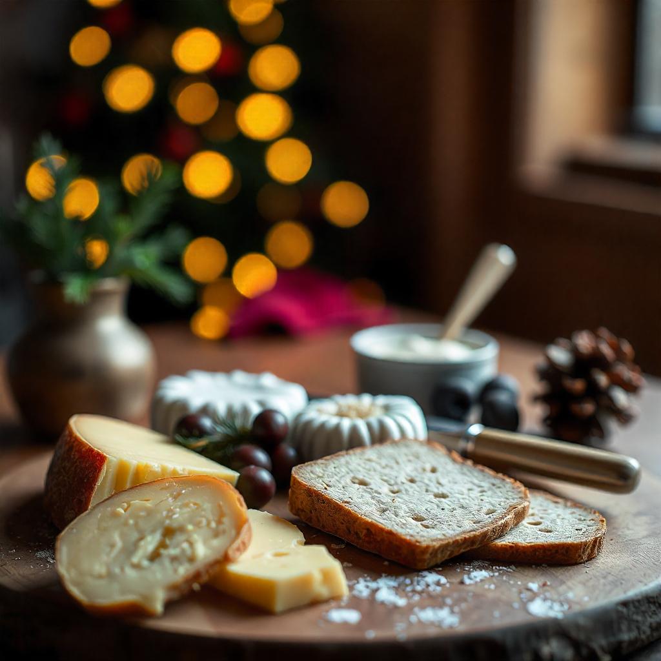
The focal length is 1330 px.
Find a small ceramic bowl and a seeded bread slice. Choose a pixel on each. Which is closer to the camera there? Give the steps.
Small ceramic bowl: pixel (421, 370), depth ≈ 79.3 cm
Seeded bread slice: pixel (408, 501), depth ≈ 62.1 cm
Comparison: 62.1 < 79.3
Answer: seeded bread slice
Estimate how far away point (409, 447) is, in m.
0.682
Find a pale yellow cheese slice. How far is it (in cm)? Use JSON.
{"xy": [281, 568], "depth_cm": 55.0}
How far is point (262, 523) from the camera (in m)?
0.597
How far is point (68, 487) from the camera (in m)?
0.616
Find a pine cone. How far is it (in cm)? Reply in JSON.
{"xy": [588, 383], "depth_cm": 76.3}
